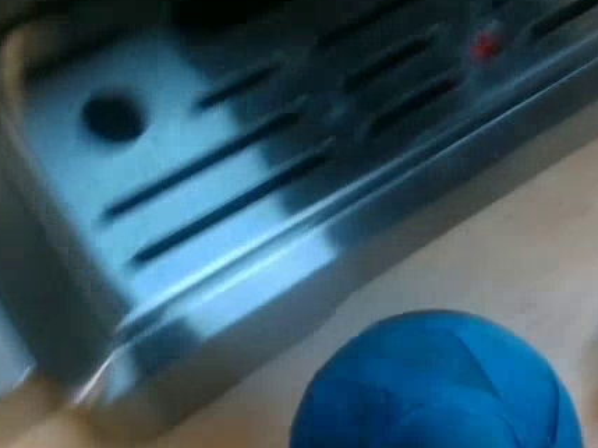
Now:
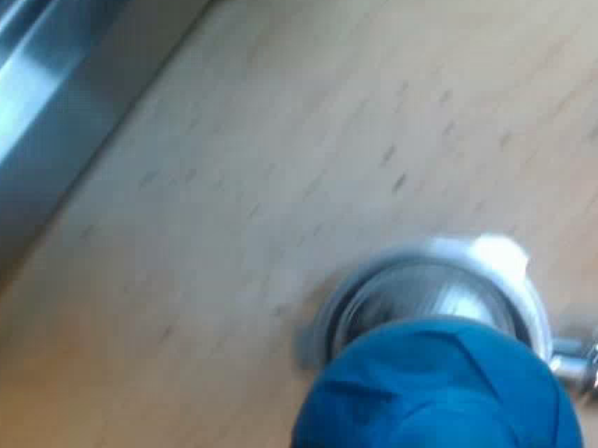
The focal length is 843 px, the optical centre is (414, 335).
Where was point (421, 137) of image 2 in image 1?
out of view
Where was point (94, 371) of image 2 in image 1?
hidden
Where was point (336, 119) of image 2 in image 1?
out of view
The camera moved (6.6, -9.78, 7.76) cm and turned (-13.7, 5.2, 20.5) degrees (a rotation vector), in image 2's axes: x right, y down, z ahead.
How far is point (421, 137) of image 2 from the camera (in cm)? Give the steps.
In image 1: out of view, so can't triangulate
Depth by eye ≈ 25.2 cm
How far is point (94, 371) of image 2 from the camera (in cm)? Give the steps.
In image 1: hidden, so can't triangulate
Depth by eye ≈ 23.1 cm
